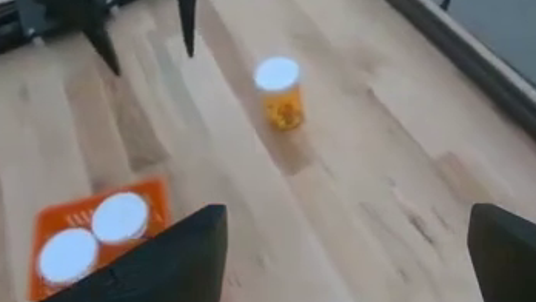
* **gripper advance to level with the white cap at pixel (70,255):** 23cm
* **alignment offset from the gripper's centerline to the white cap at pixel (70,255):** 19cm left and 16cm down
